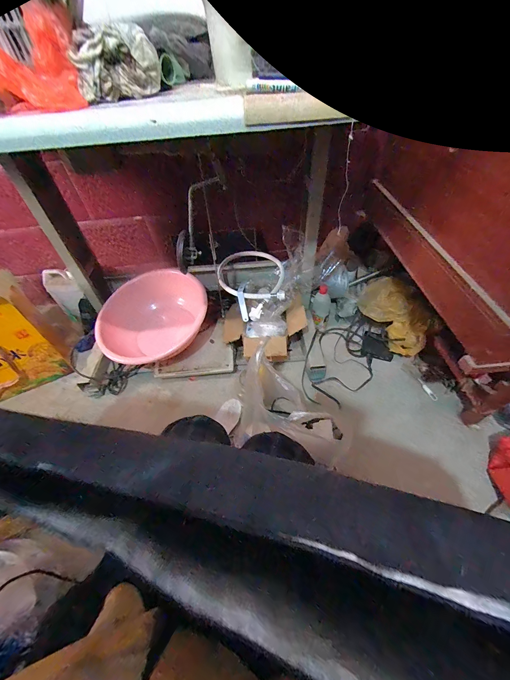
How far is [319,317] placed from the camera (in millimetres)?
1044

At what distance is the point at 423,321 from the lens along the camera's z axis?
0.910 m

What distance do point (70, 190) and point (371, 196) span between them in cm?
98.9

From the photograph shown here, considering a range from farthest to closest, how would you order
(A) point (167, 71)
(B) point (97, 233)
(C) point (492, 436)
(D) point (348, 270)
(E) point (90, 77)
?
(D) point (348, 270)
(B) point (97, 233)
(C) point (492, 436)
(A) point (167, 71)
(E) point (90, 77)

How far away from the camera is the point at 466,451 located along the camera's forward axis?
80.7 centimetres

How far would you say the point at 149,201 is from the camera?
2.971 feet

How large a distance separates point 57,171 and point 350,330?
3.416ft

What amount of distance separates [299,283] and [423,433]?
624mm

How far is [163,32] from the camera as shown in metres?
0.520

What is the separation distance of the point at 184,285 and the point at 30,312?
0.622 metres

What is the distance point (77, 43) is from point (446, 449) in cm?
120.4

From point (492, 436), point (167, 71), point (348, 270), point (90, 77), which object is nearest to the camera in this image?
point (90, 77)

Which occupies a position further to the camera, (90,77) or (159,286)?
(159,286)

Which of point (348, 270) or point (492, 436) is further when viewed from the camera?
point (348, 270)

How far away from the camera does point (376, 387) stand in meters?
0.926

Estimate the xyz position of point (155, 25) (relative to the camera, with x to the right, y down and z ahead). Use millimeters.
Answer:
(-182, -577, 513)

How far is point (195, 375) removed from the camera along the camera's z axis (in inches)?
37.39

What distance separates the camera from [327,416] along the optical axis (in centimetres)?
51.2

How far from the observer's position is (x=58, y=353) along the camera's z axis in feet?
3.403

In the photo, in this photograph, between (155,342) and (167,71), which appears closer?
(167,71)

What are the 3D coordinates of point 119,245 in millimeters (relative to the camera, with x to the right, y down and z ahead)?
(-540, -377, 1118)

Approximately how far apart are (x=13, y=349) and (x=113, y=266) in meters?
0.449

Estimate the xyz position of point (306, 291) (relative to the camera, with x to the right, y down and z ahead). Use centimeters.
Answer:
(18.1, -17.2, 98.9)
